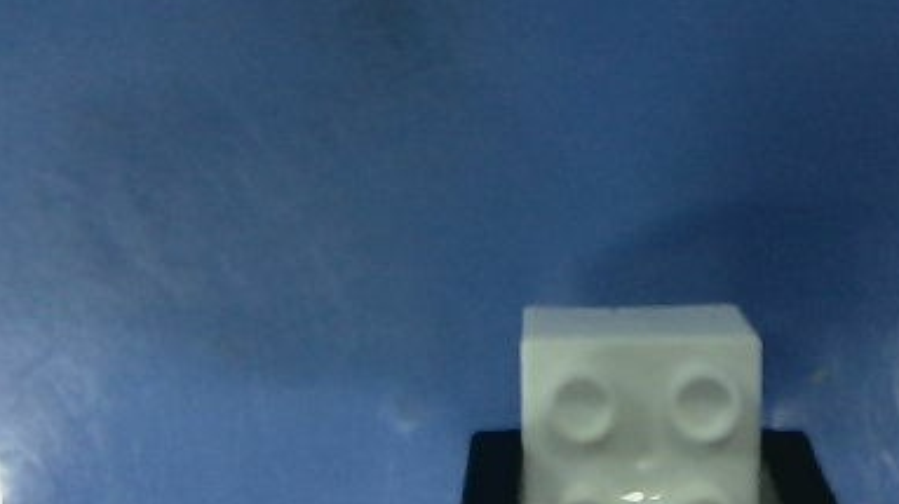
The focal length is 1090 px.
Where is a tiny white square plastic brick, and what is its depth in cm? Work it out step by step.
Location: (639, 397)
Edges: (524, 438), (759, 438)
Apparent size = 759 - 524 = 235 px
Physical size ~ 3.2 cm
Depth = focal length * physical size / apparent size = 1090 * 3.2 / 235 = 14.8 cm
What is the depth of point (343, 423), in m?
0.17
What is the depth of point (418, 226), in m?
0.17
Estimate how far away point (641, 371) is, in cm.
14.8
